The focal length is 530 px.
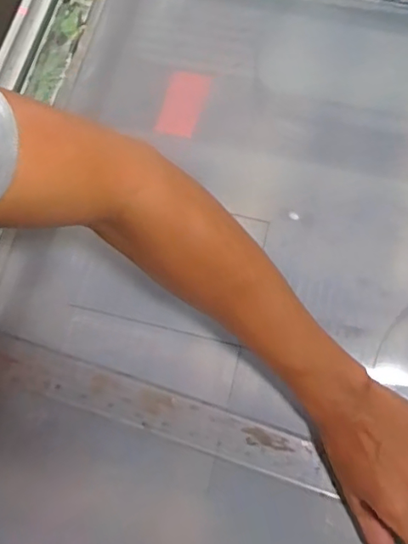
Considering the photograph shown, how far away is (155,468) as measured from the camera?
0.47m

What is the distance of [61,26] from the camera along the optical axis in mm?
529

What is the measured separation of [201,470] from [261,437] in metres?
0.06

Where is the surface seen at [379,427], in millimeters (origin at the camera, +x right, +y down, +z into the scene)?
(133, 112, 407)

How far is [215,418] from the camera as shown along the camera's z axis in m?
0.47

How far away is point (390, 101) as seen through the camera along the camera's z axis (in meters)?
0.50

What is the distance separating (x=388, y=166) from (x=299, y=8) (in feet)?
0.66

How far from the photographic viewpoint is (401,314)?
18.49 inches

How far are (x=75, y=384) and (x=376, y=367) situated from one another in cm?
25.9

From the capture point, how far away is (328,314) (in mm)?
477

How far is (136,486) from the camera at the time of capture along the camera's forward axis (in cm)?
48.1

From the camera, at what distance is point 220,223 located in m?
0.35

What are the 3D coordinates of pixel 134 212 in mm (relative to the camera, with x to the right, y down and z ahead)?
(-42, -40, 329)

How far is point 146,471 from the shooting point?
480 millimetres

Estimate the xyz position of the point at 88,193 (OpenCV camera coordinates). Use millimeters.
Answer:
(-64, -47, 303)

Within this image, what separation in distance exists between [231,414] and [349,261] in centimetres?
17.1
